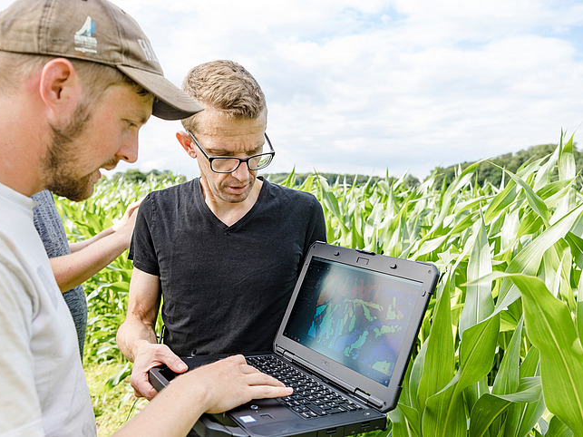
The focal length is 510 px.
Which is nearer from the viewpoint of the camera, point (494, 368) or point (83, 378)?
point (83, 378)

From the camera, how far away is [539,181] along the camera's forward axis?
1.62 meters

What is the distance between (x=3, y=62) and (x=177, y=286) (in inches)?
31.0

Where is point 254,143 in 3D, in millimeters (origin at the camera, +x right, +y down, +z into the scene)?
(-96, -195, 1334)

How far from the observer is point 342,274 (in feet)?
3.84

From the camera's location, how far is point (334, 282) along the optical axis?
119 centimetres

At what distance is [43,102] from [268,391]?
60 cm

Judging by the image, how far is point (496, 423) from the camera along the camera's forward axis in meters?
0.98

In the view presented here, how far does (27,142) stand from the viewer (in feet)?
2.41

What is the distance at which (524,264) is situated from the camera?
36.3 inches

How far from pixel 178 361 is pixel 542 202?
0.90 meters

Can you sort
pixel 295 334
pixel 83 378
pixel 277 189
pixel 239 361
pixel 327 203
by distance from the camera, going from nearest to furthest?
1. pixel 83 378
2. pixel 239 361
3. pixel 295 334
4. pixel 277 189
5. pixel 327 203

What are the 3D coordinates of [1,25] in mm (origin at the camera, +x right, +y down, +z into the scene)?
(-421, -280, 762)

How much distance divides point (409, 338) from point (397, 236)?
866 mm

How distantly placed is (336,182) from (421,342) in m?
2.36

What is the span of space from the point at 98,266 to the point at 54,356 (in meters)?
0.80

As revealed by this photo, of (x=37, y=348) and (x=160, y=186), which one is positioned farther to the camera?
(x=160, y=186)

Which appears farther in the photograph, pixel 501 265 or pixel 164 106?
pixel 501 265

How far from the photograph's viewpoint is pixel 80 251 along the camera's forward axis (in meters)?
1.49

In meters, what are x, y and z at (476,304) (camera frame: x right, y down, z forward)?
(0.35, 0.16, 0.94)

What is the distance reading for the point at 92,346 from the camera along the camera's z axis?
3.70 meters

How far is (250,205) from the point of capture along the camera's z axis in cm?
146

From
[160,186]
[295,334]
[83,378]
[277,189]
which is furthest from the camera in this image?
[160,186]
